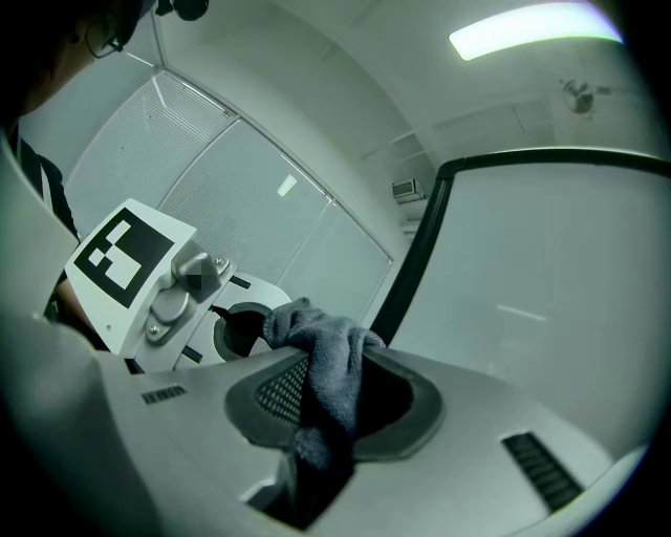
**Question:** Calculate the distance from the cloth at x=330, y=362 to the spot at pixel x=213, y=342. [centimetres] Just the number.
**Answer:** 8.3

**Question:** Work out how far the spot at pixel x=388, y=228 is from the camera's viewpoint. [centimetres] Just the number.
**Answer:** 186.1

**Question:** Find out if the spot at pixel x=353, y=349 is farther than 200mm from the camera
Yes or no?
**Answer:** No.

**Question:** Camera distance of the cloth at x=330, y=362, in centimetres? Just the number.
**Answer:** 7.6

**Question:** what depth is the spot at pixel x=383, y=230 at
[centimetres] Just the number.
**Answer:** 182.4

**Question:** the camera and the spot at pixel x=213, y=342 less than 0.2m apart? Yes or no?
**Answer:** Yes.

